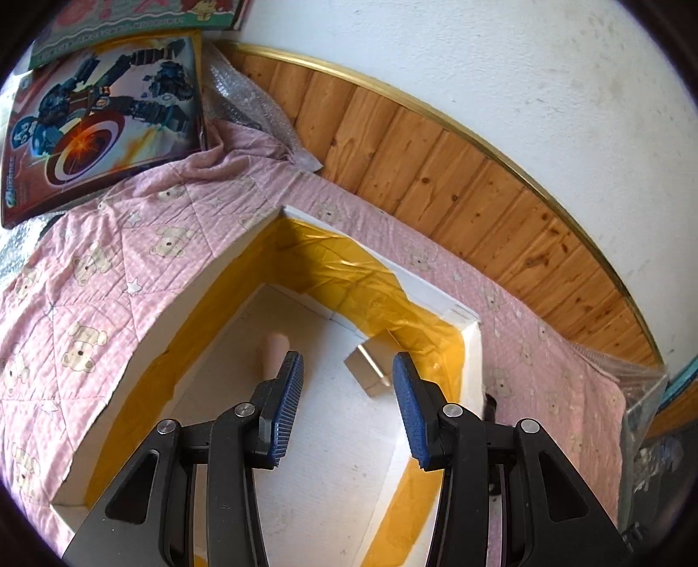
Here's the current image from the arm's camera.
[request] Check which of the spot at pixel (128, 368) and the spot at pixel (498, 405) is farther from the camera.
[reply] spot at pixel (498, 405)
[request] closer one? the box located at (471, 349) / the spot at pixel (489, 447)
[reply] spot at pixel (489, 447)
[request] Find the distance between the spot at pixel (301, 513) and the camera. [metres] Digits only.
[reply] 0.179
